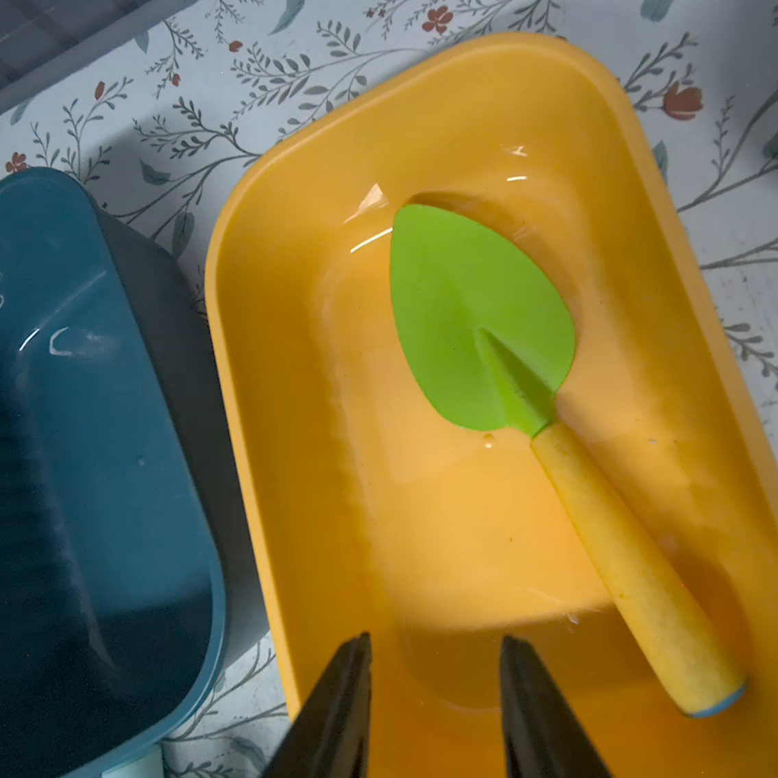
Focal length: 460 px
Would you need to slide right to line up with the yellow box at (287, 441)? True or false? false
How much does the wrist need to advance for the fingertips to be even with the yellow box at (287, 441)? about 10.3 cm
